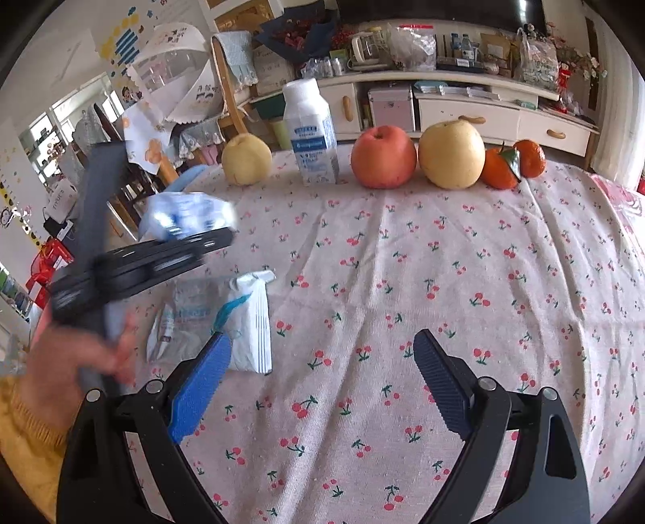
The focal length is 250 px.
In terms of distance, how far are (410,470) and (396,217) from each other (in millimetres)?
219

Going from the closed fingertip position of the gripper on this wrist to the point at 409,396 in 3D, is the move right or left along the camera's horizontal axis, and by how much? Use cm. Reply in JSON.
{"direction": "right", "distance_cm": 5.3}

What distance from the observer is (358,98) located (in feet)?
3.476

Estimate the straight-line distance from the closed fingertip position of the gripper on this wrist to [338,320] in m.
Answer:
0.057

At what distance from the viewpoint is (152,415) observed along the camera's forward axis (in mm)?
51

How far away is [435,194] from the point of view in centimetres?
24.8

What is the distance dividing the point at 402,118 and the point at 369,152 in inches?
41.18

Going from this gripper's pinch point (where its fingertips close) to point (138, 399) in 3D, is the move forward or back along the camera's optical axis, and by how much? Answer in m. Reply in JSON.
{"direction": "back", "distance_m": 0.074}

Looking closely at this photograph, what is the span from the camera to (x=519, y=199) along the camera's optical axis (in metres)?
0.213

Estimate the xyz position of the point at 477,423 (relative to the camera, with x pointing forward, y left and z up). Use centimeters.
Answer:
(5.1, -4.4, -4.5)

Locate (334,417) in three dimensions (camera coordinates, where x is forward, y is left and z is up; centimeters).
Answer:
(14.0, -0.7, -9.7)

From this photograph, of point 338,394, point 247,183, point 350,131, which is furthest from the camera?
point 350,131

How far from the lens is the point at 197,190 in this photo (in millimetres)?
410

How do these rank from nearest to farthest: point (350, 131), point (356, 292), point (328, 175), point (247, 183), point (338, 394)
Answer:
point (338, 394) < point (356, 292) < point (328, 175) < point (247, 183) < point (350, 131)

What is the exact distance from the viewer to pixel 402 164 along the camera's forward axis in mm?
236

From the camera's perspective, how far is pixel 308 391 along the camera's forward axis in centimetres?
15.4

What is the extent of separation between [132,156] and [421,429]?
1478 mm

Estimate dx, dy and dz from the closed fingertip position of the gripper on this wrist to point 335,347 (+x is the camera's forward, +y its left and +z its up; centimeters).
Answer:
(4.2, -0.6, -2.1)

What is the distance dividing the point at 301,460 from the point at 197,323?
142mm

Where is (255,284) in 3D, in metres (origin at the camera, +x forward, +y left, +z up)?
(0.204, 0.058, -0.014)

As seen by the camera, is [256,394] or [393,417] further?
[256,394]

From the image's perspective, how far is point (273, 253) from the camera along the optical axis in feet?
0.816

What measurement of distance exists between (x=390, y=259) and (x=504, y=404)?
16.3cm

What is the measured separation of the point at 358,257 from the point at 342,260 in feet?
0.048

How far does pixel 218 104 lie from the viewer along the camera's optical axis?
1.076 m

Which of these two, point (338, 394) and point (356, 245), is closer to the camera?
point (338, 394)

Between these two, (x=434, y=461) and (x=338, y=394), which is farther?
(x=338, y=394)
